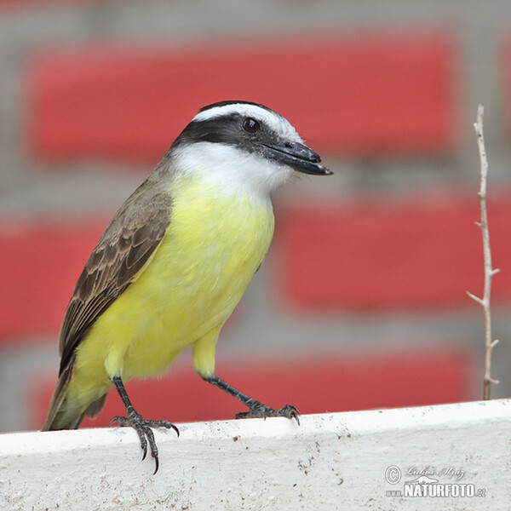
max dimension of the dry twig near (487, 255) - 11.2 cm
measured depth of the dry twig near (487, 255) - 54.1 cm
